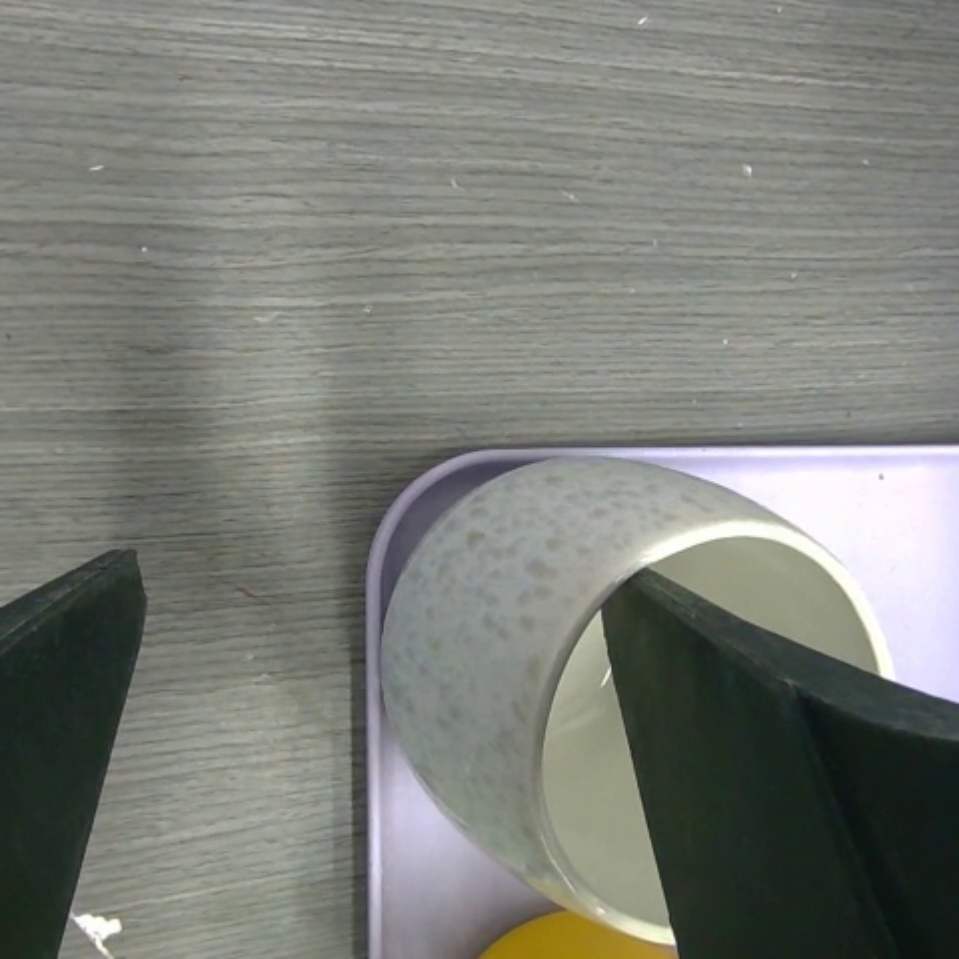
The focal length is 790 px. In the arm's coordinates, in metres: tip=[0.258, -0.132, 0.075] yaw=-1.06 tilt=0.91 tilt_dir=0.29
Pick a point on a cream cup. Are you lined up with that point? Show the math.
Cream cup: pixel (512, 640)
Where the gripper would land, going straight down: (311, 545)
Error right in the picture ~ 0.021 m
Error up in the picture ~ -0.010 m
Picture right, in the arm's axes = (cos(yaw), sin(yaw)) = (cos(-1.06), sin(-1.06)) = (0.489, -0.872)
Picture up, in the arm's axes = (-sin(yaw), cos(yaw)) = (0.872, 0.489)
Move = error right * picture right + error up * picture up = 0.021 * (0.489, -0.872) + (-0.010) * (0.872, 0.489) = (0.002, -0.023) m
Goal = tip + move = (0.258, -0.132) + (0.002, -0.023) = (0.260, -0.155) m
Distance to move = sqrt(0.002**2 + (-0.023)**2) = 0.023 m
Lined up (within 0.02 m)? 0.023 >= 0.02, so no
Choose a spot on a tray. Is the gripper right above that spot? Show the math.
Tray: pixel (942, 520)
Where the gripper would land, going straight down: (311, 545)
Error right in the picture ~ 0.213 m
Error up in the picture ~ 0.006 m
Picture right, in the arm's axes = (cos(yaw), sin(yaw)) = (cos(-1.06), sin(-1.06)) = (0.489, -0.872)
Picture up, in the arm's axes = (-sin(yaw), cos(yaw)) = (0.872, 0.489)
Move = error right * picture right + error up * picture up = 0.213 * (0.489, -0.872) + 0.006 * (0.872, 0.489) = (0.109, -0.183) m
Goal = tip + move = (0.258, -0.132) + (0.109, -0.183) = (0.367, -0.315) m
Distance to move = sqrt(0.109**2 + (-0.183)**2) = 0.213 m
Lined up (within 0.02 m)? 0.213 >= 0.02, so no
